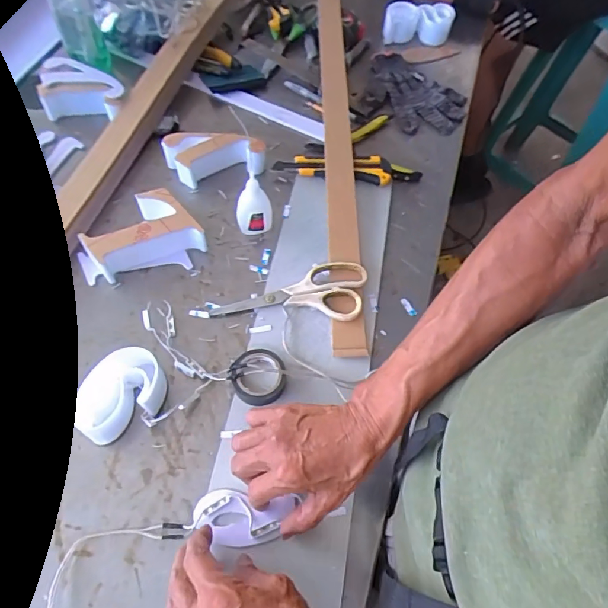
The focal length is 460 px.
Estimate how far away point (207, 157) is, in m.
0.63
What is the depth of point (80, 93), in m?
0.67
